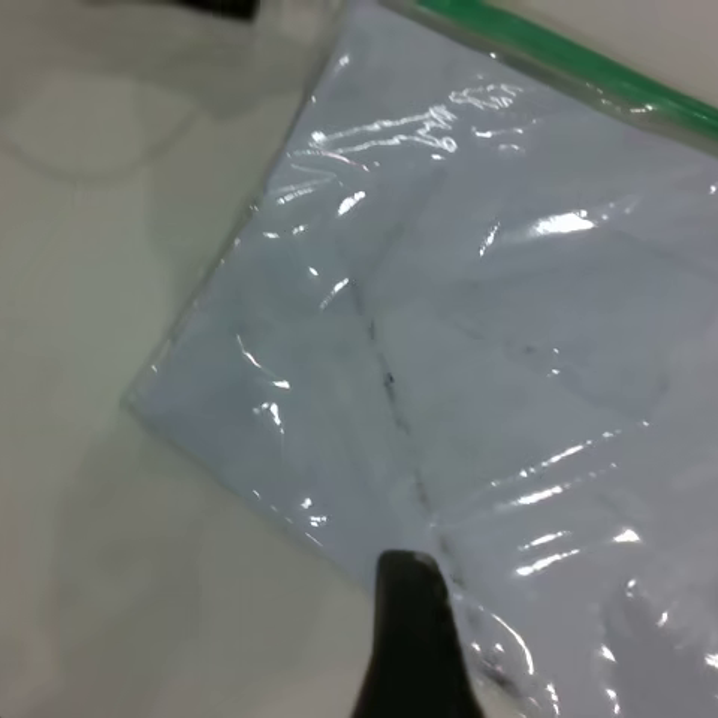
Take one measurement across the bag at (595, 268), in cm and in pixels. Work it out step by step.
Actual size ≈ 19.7 cm
Endpoints: (432, 554), (686, 110)
Size in pixels = √((686 − 432)² + (554 − 110)²) = 512 px
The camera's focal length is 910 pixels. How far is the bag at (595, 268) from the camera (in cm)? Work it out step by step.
Depth = focal length × actual size / size in pixels = 910 × 19.7 / 512 = 35.0 cm
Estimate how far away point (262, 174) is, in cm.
42.7
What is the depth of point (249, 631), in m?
0.383
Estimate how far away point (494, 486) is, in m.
0.351
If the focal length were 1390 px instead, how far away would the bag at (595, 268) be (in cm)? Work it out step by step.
Depth = focal length × actual size / size in pixels = 1390 × 19.7 / 512 = 53.5 cm
